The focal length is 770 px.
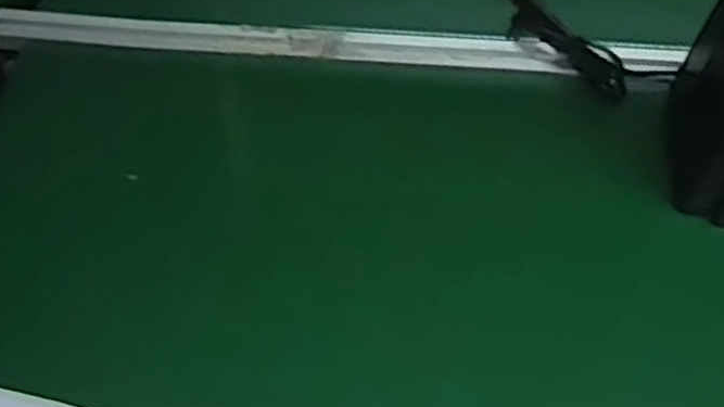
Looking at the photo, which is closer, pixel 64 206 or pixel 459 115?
pixel 64 206

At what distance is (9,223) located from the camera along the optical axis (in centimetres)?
66.4

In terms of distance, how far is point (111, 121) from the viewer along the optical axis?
71.1 cm

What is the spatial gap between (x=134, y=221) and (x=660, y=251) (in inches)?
20.46

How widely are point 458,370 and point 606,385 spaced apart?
0.498 feet

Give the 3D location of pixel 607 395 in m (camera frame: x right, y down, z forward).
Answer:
(0.252, 0.199, 0.784)

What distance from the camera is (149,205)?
0.74m

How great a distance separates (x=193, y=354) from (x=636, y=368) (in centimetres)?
45.5

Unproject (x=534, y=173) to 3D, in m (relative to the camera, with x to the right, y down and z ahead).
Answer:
(0.177, -0.028, 0.815)

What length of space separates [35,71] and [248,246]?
0.891 feet

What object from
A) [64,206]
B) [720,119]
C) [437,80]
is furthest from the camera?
[437,80]

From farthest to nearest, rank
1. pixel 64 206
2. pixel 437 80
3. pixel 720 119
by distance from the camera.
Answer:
pixel 437 80
pixel 64 206
pixel 720 119

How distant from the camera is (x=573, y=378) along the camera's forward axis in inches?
31.53

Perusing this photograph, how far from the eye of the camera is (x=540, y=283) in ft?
2.71

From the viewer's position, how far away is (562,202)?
0.82m

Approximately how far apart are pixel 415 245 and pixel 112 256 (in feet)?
1.03

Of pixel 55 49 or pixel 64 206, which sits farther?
pixel 55 49

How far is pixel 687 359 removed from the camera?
2.488 ft

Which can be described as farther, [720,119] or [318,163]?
[318,163]

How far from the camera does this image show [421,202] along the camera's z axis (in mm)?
827

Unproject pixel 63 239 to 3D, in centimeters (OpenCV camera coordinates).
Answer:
(-27.3, 3.4, 69.5)

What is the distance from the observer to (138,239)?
29.12 inches

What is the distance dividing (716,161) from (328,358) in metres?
0.43
